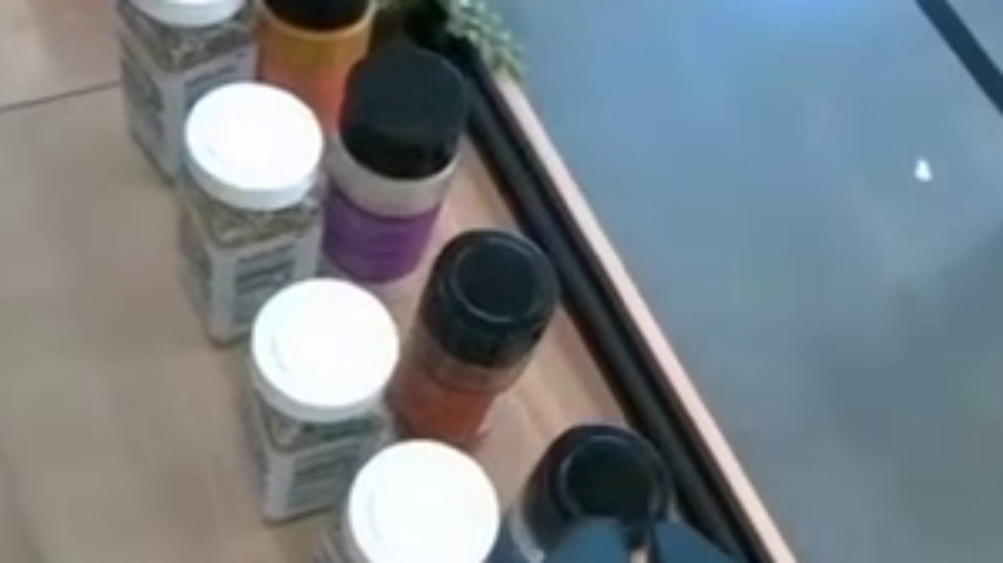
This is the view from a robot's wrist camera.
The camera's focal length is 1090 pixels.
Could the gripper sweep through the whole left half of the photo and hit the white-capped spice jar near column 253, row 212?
yes

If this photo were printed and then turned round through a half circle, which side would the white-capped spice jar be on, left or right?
right

